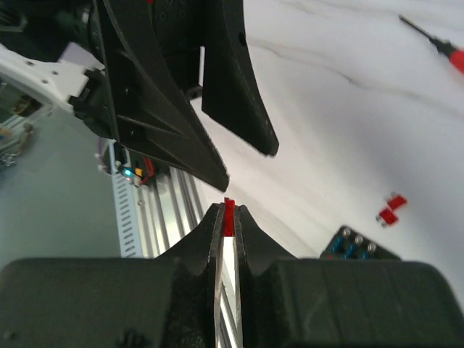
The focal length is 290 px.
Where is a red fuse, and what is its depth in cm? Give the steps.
Location: (387, 217)
Edges: (381, 224), (393, 211)
Size in the image = √((393 − 381)² + (224 − 211)²) = 18 px
Physical size ≈ 1.9 cm
Depth = focal length × physical size / size in the image = 290 × 1.9 / 18 = 30.6 cm
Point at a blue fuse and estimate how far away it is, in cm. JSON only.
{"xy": [338, 242], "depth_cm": 31.5}
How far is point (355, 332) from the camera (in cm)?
2.9
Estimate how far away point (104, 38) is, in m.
0.142
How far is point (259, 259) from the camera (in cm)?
7.8
